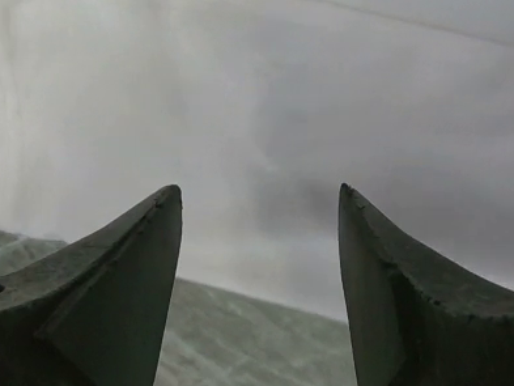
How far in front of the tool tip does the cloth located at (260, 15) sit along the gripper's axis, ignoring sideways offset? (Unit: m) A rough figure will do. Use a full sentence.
Projected onto the approach axis, the distance from the fingertips to the cloth located at (260, 15) comes to 0.06 m.

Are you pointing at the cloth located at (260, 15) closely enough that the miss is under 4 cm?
yes

